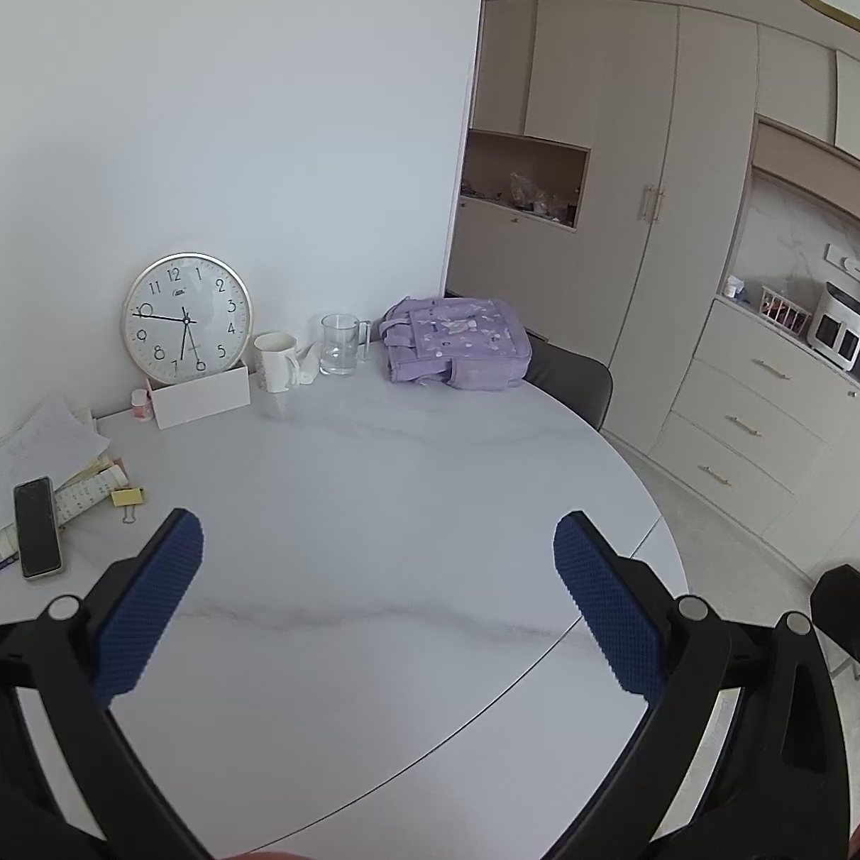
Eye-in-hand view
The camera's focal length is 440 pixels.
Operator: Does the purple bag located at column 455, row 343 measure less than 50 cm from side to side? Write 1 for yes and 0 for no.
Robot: 1
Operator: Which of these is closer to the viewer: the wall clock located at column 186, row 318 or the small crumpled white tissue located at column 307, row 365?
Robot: The wall clock.
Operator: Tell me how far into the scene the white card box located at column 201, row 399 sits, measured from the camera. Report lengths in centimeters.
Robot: Approximately 76.5 cm.
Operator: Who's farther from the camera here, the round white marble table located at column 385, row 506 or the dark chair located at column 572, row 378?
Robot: The dark chair.
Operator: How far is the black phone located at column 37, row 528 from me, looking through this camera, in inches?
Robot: Approximately 18.4 in.
